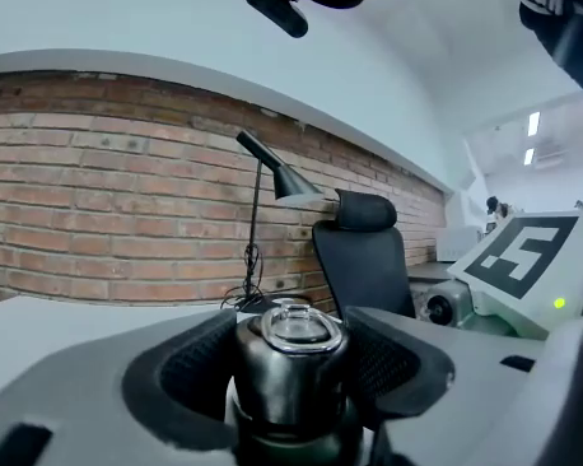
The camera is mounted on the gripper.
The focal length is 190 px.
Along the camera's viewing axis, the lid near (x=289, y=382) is 0.085 metres out.
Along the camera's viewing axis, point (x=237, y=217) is 0.592 metres out.
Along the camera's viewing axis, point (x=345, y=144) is 0.904 metres out.
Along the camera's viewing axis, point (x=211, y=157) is 0.554 metres out.
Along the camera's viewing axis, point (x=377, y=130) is 0.844 metres out.
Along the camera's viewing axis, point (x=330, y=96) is 0.678 metres out.
